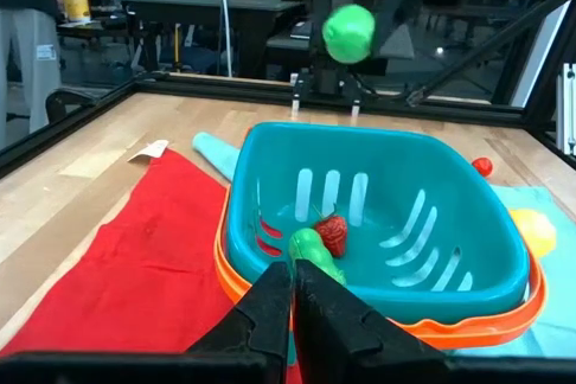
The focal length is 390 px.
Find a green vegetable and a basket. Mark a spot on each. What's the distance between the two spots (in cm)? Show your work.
Green vegetable: at (306, 243), depth ≈ 29.5 cm
Basket: at (433, 264), depth ≈ 28.8 cm
Difference in the image plane ≈ 9.6 cm
Depth difference = 29.5 - 28.8 = 0.7 cm
Total distance = sqrt(difference in the image plane^2 + depth difference^2) = sqrt(9.6^2 + 0.7^2) = 9.6 cm
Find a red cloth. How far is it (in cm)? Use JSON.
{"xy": [138, 301], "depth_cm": 27.3}
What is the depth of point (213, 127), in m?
0.58
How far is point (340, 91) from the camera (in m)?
0.69
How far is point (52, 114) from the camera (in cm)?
58.4
